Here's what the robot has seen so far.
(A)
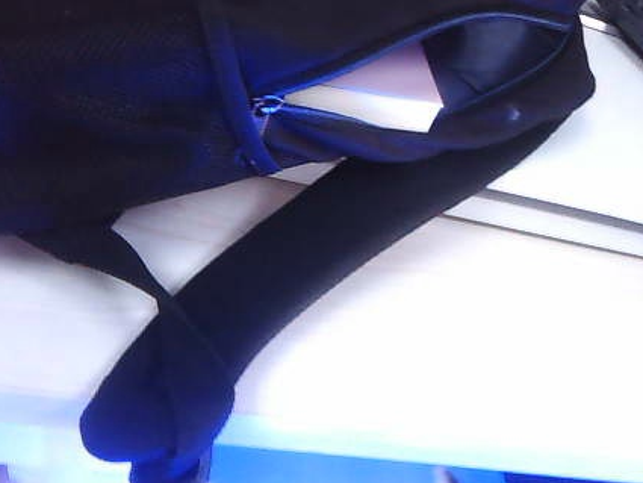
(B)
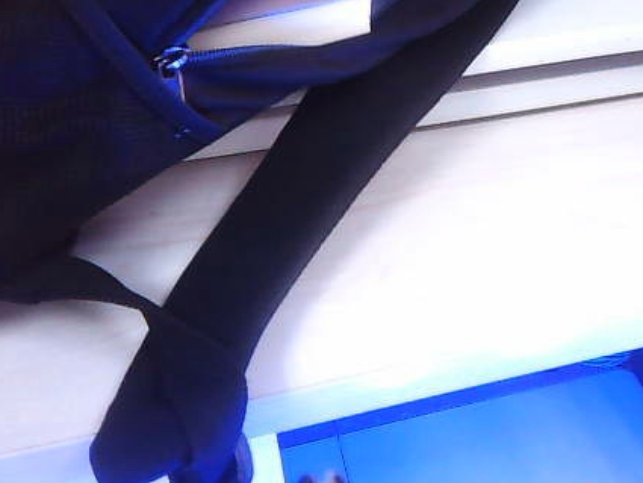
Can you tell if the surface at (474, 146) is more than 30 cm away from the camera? Yes.
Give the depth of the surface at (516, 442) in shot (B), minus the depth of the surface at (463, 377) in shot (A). 70.0 cm.
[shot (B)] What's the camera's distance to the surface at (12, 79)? About 25.5 cm.
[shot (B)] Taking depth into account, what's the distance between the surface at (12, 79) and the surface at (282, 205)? About 11.8 cm.
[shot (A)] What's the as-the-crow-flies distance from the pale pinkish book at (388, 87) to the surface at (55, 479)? About 46.1 cm.
